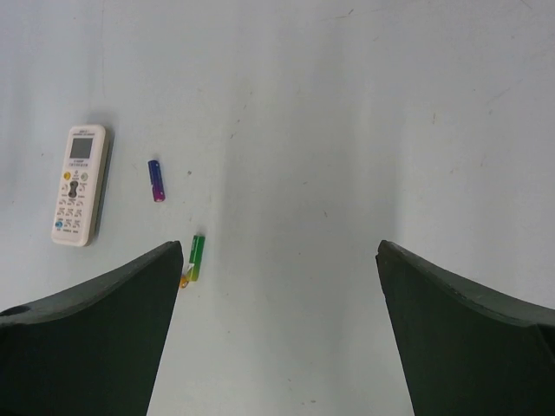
Answer left or right: which side of the hand is the green battery on in the photo?
left
In this image, would the remote be right or left of the green battery?
left
which way does the green battery move in the image to get to the remote, up or down?
up
